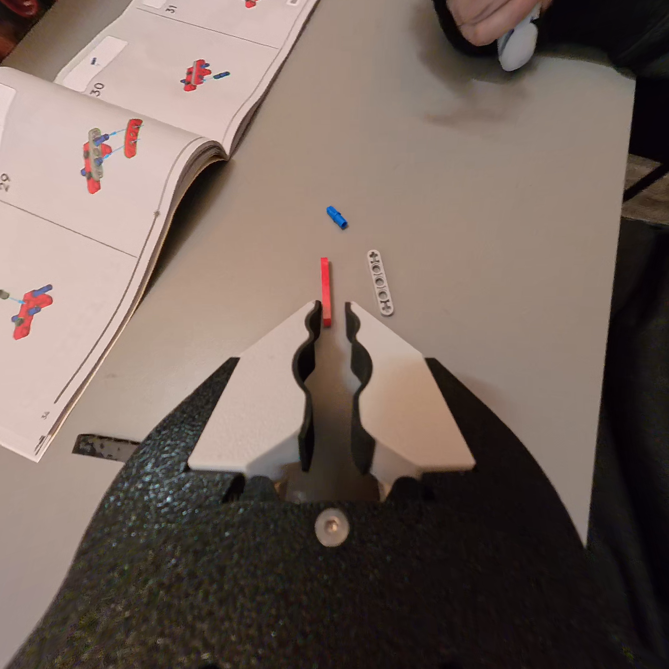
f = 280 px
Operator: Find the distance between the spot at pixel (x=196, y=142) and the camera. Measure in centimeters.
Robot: 15.2 centimeters
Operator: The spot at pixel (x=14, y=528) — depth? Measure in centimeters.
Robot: 12.5 centimeters
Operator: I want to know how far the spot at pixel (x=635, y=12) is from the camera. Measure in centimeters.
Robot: 18.3 centimeters
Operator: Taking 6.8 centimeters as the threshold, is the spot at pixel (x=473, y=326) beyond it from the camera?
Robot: yes
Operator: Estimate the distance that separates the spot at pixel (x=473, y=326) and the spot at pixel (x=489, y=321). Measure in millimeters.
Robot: 10 millimeters
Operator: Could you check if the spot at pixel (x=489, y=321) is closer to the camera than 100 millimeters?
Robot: no
